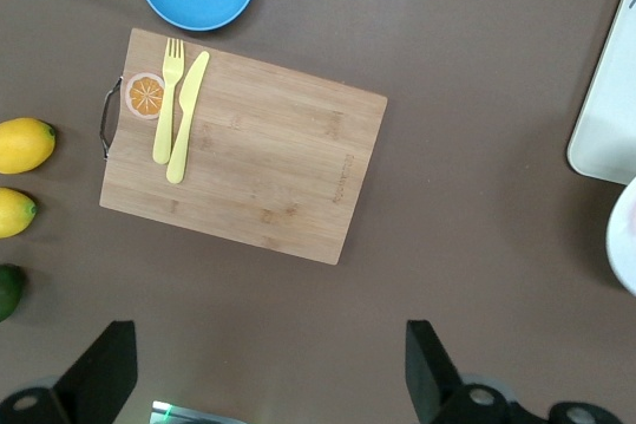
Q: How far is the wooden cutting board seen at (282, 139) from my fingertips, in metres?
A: roughly 0.432 metres
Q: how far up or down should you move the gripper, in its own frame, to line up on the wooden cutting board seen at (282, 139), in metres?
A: up 0.047 metres
